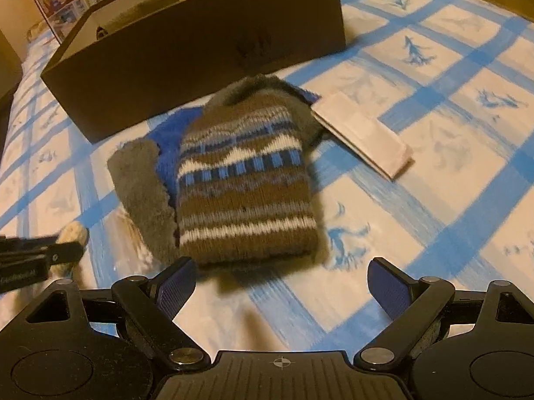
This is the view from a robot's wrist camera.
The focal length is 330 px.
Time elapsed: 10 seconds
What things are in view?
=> There is a brown box, a patterned knit item, grey and blue fabric, a flat white item, a tablecloth and a black gripper.
Work out how far the brown open box @ column 204, row 43 is from the camera's viewpoint. (Unit: centimeters) Format: JSON
=> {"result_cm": 31.1}
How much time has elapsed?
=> 10 seconds
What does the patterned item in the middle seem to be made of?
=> It seems to be made of knitted yarn.
The brown patterned knit sock @ column 245, row 187: how wide, in centimeters? Format: JSON
=> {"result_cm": 8.7}
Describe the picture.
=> A black gripper faces a patterned knit item lying with grey and blue fabric on a blue and white tablecloth, near a brown box and a flat white item.
Compute the depth of the item @ column 143, row 196 in camera coordinates. (Unit: centimeters) Format: JSON
=> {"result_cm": 23.0}
